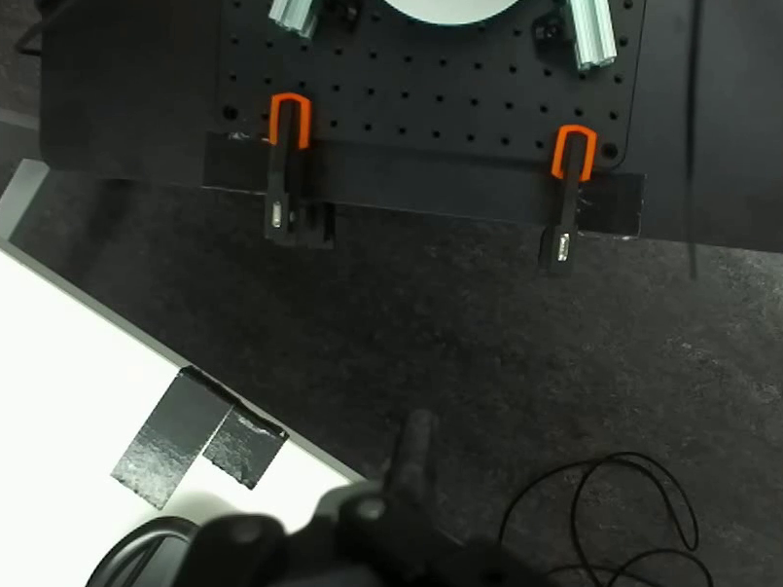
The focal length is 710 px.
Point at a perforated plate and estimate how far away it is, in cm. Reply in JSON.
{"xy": [418, 81], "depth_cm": 51.9}
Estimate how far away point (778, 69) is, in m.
0.52
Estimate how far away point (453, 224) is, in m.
1.31
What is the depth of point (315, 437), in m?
1.38
